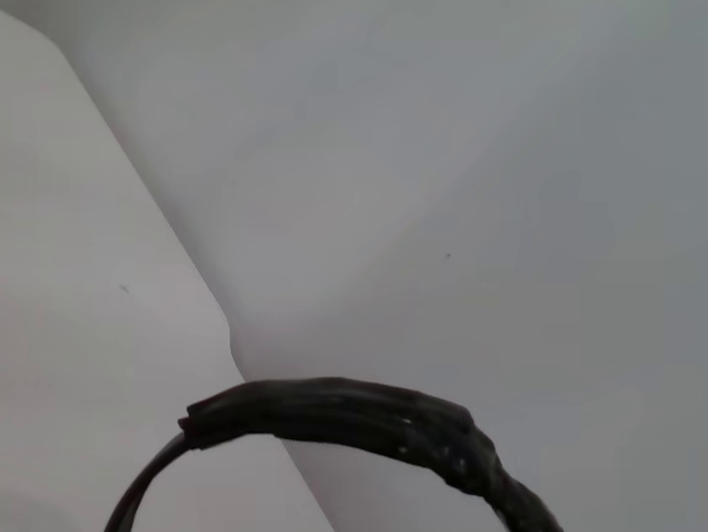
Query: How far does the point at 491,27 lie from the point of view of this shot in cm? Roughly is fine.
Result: 52
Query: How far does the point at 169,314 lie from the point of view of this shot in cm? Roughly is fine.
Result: 50
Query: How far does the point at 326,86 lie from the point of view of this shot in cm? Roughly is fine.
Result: 58
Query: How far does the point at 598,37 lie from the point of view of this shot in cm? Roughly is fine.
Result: 47
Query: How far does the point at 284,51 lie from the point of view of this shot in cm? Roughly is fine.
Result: 61
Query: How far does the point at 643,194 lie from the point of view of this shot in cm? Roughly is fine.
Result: 43
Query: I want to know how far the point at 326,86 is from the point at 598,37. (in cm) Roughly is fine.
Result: 20
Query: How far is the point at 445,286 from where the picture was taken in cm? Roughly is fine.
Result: 49
